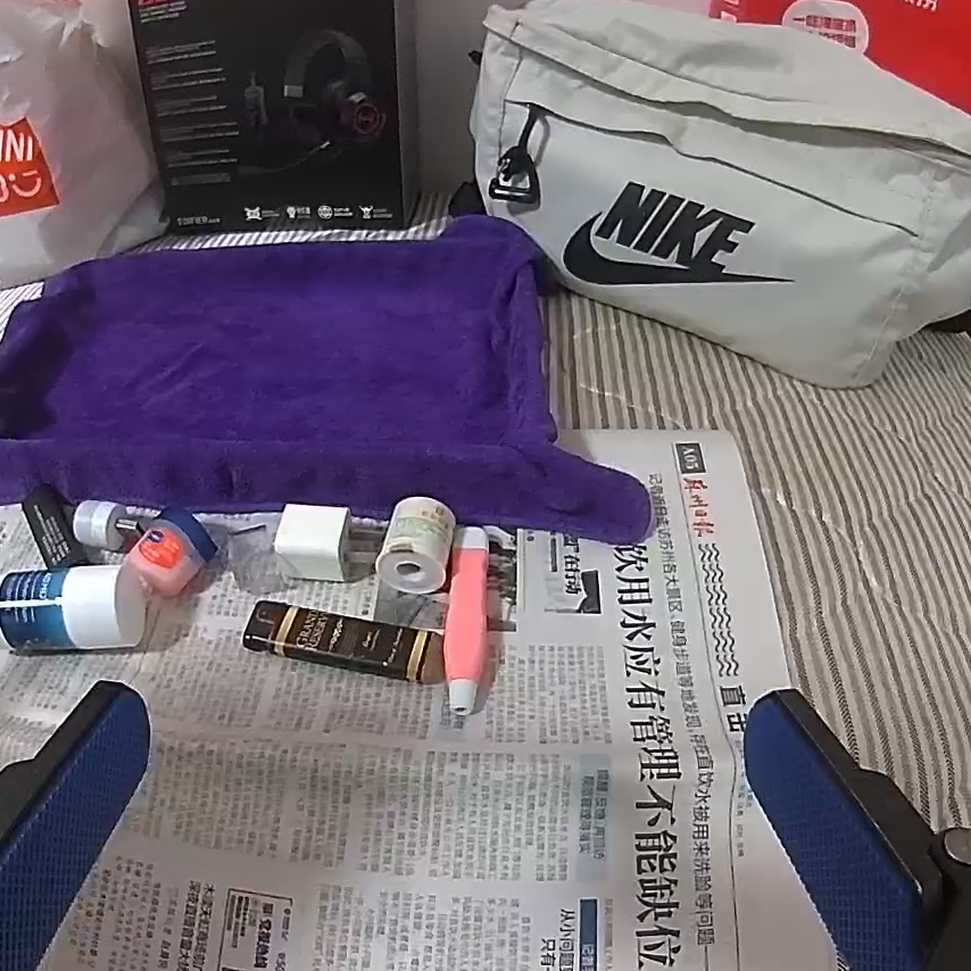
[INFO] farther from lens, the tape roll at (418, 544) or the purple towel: The purple towel
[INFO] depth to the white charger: 29 centimeters
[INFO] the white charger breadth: 3 centimeters
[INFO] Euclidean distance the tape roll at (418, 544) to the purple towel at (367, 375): 15 centimeters
